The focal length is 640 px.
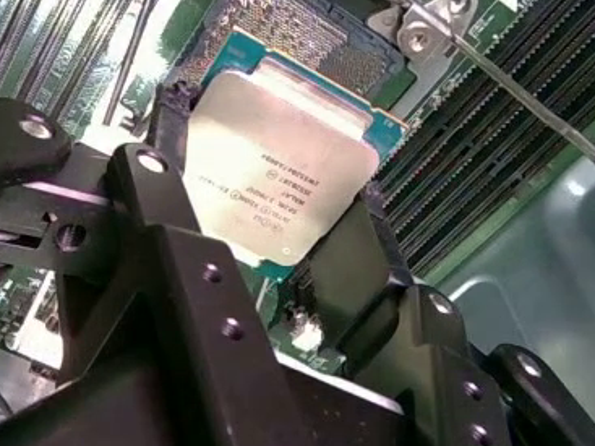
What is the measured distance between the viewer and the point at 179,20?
165 millimetres

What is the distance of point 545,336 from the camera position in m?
0.186

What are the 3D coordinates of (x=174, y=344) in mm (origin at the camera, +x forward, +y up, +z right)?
(75, -14, -15)

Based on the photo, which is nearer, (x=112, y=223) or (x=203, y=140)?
(x=112, y=223)

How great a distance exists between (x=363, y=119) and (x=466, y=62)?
48mm

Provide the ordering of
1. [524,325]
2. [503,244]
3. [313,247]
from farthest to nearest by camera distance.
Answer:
1. [503,244]
2. [524,325]
3. [313,247]

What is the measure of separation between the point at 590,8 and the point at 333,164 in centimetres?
8.1

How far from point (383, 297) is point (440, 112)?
75 mm

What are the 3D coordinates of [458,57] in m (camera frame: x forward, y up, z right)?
(0.179, 0.045, 0.043)

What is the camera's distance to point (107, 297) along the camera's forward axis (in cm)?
9.6

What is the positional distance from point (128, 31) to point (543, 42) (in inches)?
4.34

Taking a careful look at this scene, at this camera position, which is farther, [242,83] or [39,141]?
[242,83]

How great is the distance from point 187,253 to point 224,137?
58 millimetres

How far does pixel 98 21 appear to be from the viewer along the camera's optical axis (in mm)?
162

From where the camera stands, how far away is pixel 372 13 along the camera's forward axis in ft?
0.553

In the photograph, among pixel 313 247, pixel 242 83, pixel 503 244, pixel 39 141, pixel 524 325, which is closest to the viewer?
pixel 39 141

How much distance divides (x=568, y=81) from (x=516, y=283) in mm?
61

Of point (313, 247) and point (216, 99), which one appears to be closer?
point (216, 99)

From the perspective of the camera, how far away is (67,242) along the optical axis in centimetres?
10.4

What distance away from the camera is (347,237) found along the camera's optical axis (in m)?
0.151

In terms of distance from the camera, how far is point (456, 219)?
21.0 centimetres

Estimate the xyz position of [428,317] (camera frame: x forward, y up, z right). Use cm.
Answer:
(12.0, -1.7, 2.3)

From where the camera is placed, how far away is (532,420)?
0.112 m
